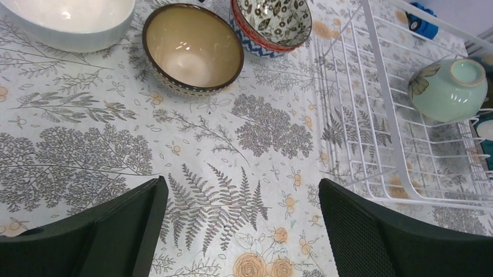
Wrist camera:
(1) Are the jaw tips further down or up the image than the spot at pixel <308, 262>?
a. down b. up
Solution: b
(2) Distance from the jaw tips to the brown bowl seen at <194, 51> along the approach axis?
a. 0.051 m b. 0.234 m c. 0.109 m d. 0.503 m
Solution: b
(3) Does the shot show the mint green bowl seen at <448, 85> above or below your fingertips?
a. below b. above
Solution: b
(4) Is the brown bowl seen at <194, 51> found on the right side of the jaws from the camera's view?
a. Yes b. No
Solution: b
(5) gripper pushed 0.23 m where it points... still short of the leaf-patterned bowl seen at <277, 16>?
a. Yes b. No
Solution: a
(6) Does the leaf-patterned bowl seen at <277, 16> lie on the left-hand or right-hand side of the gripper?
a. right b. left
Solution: a
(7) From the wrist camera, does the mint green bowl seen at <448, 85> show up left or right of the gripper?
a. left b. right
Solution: b
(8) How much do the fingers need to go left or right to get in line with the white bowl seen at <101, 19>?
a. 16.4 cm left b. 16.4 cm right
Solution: a
